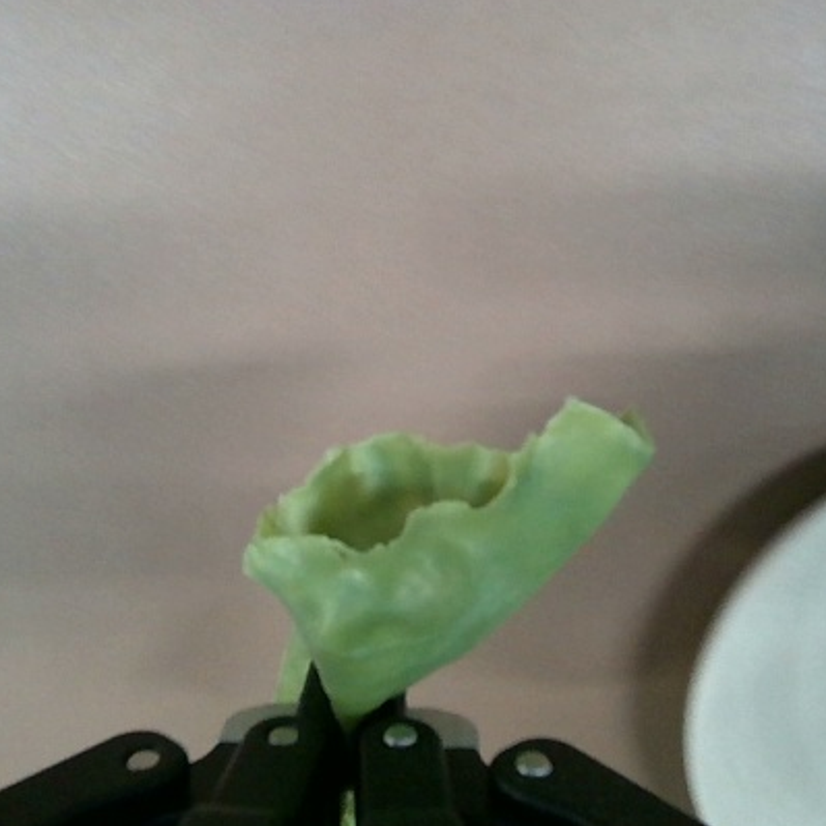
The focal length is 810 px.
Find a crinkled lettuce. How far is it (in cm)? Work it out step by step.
Position in the image: (408, 547)
Endpoints: (357, 444), (509, 614)
Size in the image = sqrt((509 - 357)^2 + (614 - 444)^2) = 228 px
True size: about 3.8 cm
Distance from the camera = focal length * true size / size in the image = 810 * 3.8 / 228 = 13.5 cm
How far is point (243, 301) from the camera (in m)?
0.246
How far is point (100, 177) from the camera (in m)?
0.235
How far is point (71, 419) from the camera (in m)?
0.256
